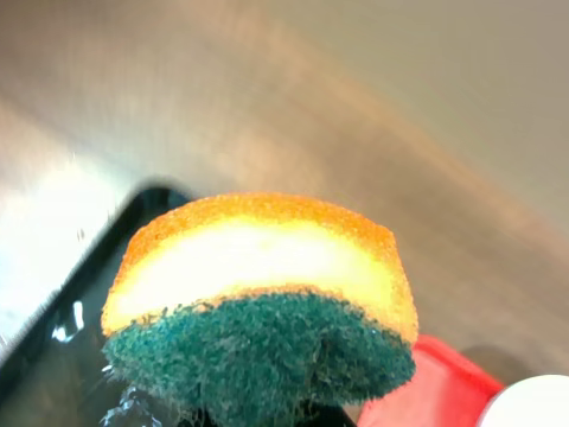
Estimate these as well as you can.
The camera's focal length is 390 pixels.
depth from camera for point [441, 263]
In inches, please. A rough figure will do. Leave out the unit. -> 16
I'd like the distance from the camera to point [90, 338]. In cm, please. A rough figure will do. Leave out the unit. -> 29
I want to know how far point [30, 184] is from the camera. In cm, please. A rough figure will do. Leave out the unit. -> 30
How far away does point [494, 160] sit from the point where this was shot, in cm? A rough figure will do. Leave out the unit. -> 47
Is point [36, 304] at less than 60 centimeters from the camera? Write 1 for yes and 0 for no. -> 1
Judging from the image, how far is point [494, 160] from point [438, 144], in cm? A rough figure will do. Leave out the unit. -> 7
